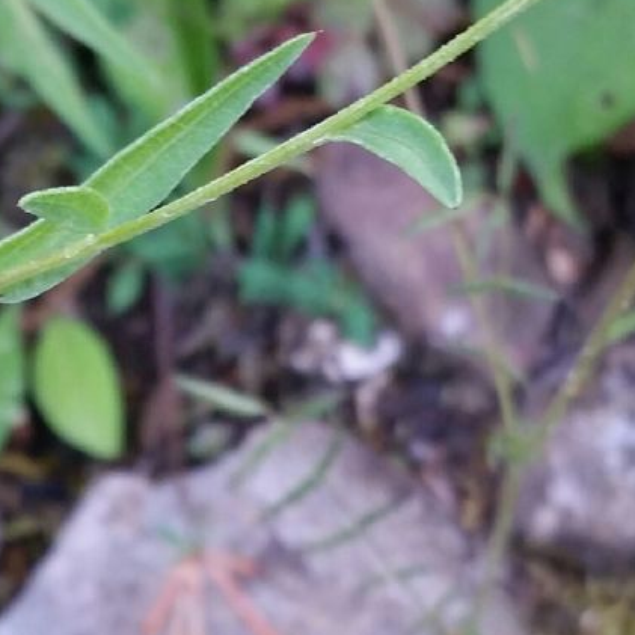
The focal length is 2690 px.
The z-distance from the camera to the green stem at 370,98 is 14.8 cm.
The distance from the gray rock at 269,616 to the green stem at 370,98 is 10.8 cm.
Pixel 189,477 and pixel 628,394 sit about 4.1 cm from each other.
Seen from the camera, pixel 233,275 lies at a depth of 25.3 cm.
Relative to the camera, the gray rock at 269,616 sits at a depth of 25.3 cm.
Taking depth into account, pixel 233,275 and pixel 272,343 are 0.7 cm apart.
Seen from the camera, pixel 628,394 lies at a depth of 24.2 cm.
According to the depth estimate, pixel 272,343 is 25.3 cm from the camera.
